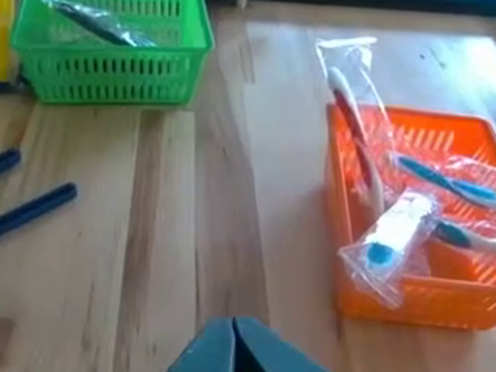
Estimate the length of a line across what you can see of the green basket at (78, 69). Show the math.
Actual span ≈ 15.0 cm
Opposite edges: (11, 40), (212, 46)
Span in the image = √((212 - 11)² + (46 - 40)²) = 201 px
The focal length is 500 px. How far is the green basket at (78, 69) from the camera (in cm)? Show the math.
Distance from the camera = focal length · actual span / span in the image = 500 · 15.0 / 201 = 37.3 cm
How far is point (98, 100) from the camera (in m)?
0.418
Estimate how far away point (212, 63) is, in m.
0.479
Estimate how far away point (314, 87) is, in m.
0.462
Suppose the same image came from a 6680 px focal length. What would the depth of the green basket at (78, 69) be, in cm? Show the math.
Distance from the camera = focal length · actual span / span in the image = 6680 · 15.0 / 201 = 498.5 cm
